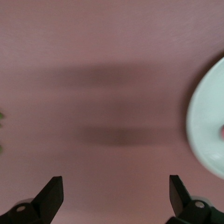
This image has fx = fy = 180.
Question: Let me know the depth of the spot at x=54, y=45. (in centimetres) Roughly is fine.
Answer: 26 cm

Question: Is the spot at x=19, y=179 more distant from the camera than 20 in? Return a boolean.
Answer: false

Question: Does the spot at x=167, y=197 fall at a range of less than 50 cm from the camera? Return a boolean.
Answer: true

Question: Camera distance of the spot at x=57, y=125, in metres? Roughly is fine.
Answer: 0.30 m

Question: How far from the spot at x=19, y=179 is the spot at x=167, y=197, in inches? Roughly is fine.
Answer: 11 in

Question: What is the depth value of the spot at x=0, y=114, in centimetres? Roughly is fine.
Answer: 31 cm

